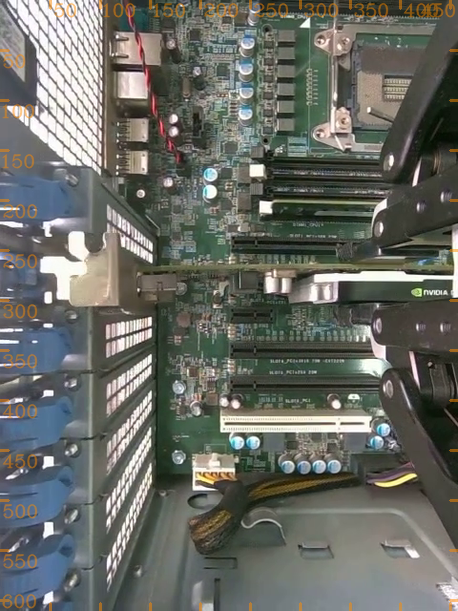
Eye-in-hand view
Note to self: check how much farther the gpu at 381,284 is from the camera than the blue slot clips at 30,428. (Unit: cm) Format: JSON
{"result_cm": 4.0}
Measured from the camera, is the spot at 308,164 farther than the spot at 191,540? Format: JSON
{"result": true}
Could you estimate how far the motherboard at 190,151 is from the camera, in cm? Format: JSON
{"result_cm": 22.2}
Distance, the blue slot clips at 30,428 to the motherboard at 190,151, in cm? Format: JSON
{"result_cm": 17.7}
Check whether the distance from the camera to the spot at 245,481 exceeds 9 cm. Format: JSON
{"result": true}
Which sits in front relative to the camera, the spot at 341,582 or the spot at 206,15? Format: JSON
{"result": "spot at 341,582"}
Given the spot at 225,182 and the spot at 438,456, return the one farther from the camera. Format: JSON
{"result": "spot at 225,182"}
